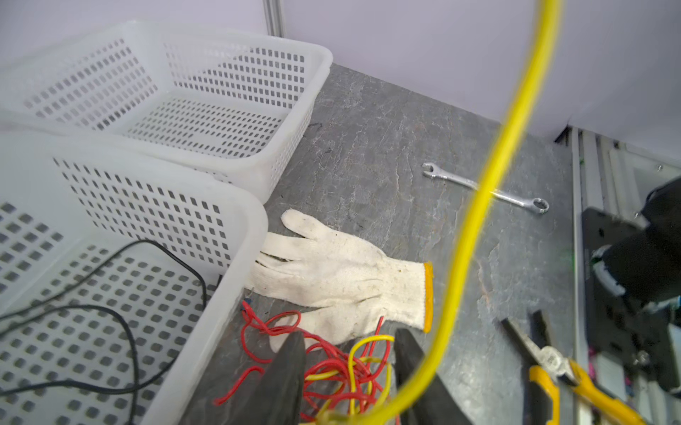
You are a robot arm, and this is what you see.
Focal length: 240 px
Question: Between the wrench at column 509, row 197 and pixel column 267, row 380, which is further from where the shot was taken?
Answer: The wrench at column 509, row 197

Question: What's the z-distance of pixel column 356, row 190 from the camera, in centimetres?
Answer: Approximately 33.7 centimetres

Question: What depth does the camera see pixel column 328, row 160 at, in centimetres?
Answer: Approximately 37.1 centimetres

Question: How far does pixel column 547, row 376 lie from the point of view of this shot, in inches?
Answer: Approximately 8.0 inches

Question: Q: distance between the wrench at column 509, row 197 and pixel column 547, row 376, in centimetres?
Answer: Approximately 21.3 centimetres

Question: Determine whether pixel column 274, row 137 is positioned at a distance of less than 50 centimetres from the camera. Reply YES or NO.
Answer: YES

